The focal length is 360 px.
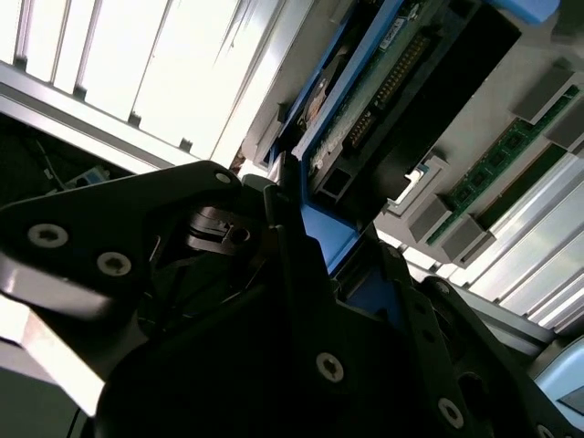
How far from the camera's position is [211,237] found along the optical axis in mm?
106

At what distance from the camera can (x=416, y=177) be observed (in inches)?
10.26

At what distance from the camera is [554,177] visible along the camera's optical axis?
282 mm

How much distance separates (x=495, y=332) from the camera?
37.0 cm

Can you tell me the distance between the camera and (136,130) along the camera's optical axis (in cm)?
26.4

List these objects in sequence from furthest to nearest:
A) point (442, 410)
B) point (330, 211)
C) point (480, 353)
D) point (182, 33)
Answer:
point (182, 33)
point (330, 211)
point (480, 353)
point (442, 410)

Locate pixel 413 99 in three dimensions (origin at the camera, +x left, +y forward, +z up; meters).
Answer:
(-0.036, 0.104, 0.034)

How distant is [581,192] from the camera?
0.288m

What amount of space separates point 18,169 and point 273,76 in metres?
1.264

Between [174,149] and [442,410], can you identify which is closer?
[442,410]

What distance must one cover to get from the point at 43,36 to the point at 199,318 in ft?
0.840

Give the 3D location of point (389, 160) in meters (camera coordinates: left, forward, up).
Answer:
(-0.031, 0.113, 0.018)

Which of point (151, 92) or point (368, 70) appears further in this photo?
point (151, 92)

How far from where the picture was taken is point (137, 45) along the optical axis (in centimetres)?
23.5

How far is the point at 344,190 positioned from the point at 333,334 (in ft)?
0.197

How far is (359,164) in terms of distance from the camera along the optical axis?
0.385 ft

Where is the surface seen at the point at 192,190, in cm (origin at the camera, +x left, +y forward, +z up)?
(2.6, 9.8, 0.7)

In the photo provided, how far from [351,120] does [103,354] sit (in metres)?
0.098

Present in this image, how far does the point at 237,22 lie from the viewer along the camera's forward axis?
0.750ft

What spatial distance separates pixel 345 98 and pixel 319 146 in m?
0.021

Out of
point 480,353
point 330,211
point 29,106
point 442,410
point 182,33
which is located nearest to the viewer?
point 442,410

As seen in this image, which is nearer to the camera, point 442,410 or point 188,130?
point 442,410

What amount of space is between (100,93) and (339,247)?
219 millimetres
